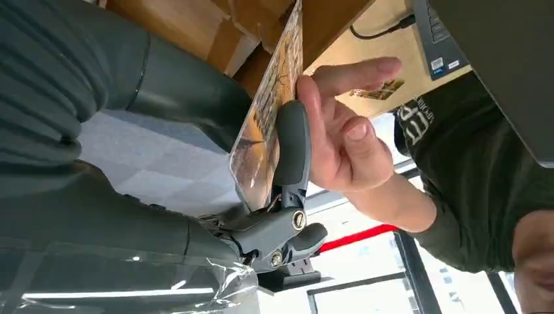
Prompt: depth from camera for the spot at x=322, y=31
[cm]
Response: From where the picture was taken, the spot at x=322, y=31 is about 18.4 cm away.

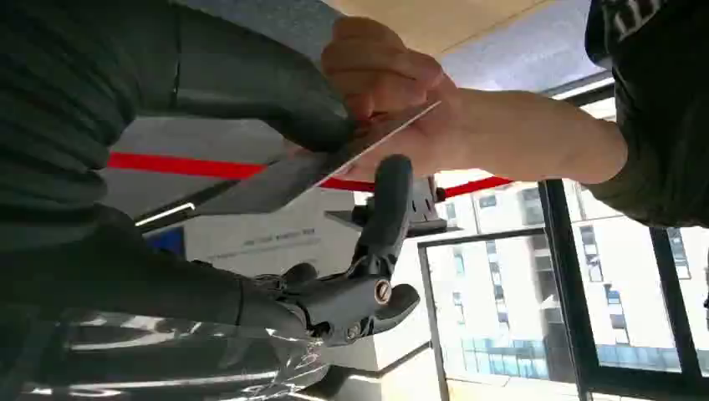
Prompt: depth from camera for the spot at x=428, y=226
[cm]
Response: From where the picture was taken, the spot at x=428, y=226 is about 124.9 cm away.

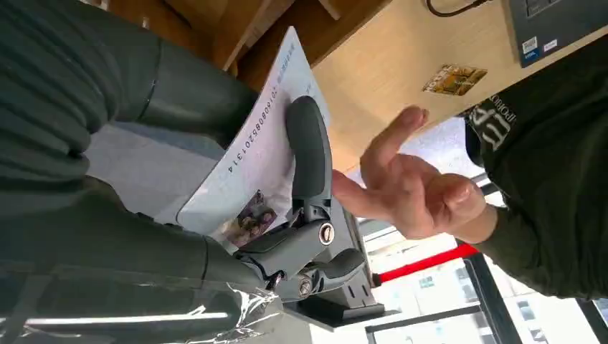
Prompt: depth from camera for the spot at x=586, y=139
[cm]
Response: From where the picture was taken, the spot at x=586, y=139 is about 52.0 cm away.

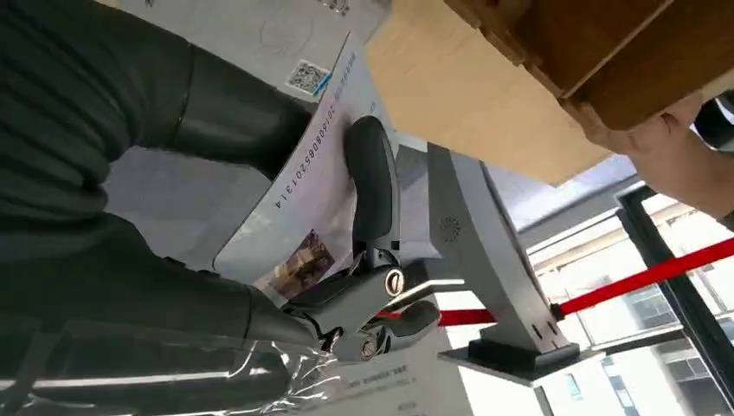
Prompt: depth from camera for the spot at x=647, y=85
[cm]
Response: From where the picture was taken, the spot at x=647, y=85 is about 16.5 cm away.

